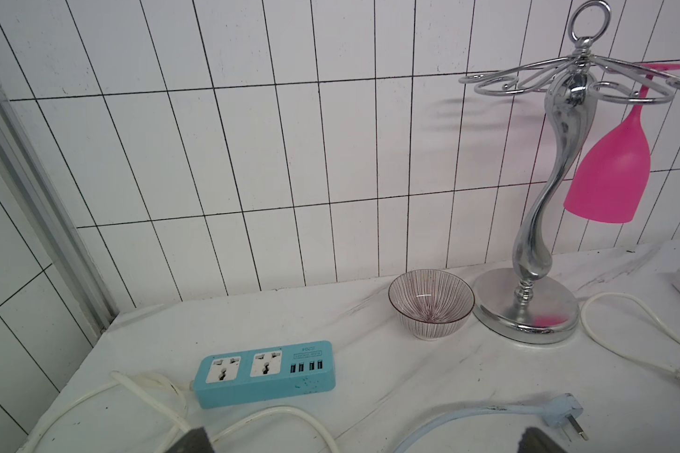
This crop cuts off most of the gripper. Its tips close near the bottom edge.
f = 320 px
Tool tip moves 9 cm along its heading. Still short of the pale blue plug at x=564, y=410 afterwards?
Yes
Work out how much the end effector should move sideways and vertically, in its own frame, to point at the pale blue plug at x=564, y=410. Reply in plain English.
The in-plane displacement from the gripper axis to the pale blue plug at x=564, y=410 amounts to 21.8 cm right and 19.1 cm down.
